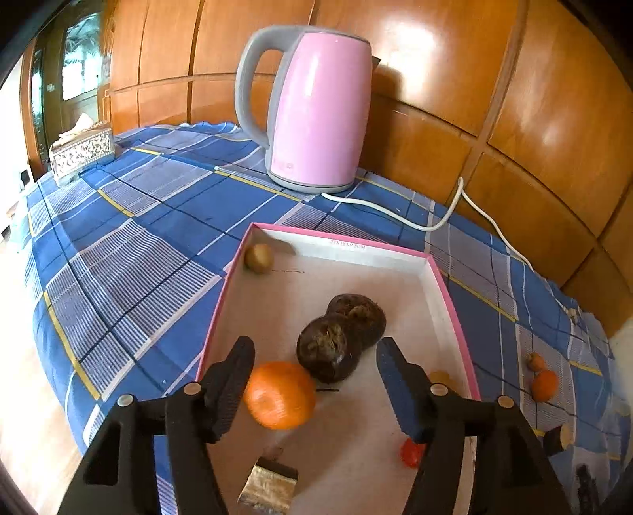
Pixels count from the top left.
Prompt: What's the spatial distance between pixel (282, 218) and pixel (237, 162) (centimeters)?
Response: Around 19.2 cm.

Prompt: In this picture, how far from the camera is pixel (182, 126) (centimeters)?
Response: About 54.8 cm from the camera.

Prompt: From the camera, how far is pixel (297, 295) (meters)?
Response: 0.206 m or so.

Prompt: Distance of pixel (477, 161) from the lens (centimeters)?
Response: I'd estimate 34.7 cm.

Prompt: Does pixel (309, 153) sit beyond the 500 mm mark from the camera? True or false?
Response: false

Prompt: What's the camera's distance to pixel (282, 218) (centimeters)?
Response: Looks like 28.3 cm.

